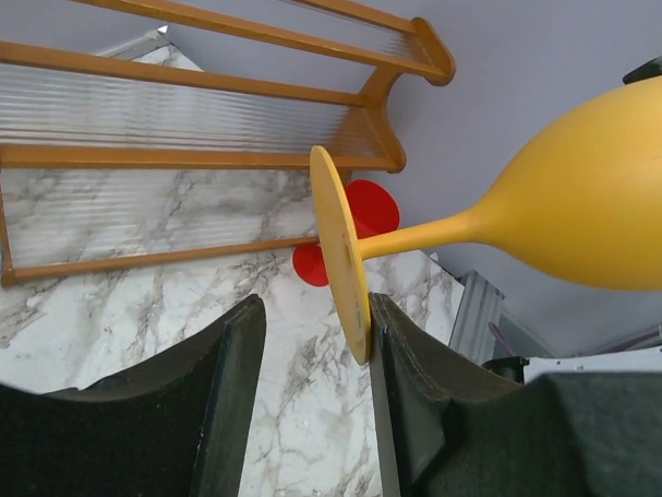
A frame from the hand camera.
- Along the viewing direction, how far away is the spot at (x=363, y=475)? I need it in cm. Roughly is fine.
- Roughly 53 cm.
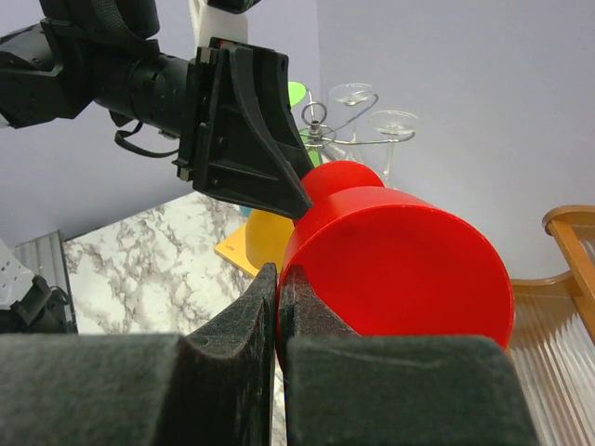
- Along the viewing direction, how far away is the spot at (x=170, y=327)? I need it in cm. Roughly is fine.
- Roughly 67 cm.
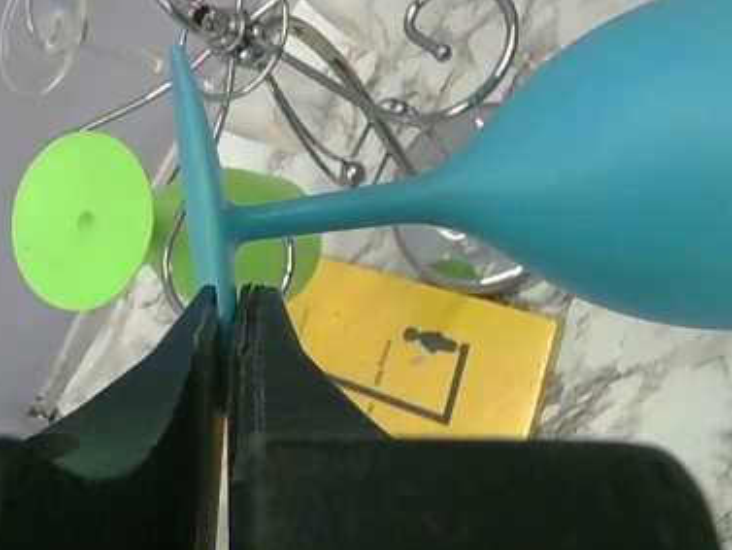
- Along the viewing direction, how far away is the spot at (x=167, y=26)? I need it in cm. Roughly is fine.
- Roughly 66 cm.
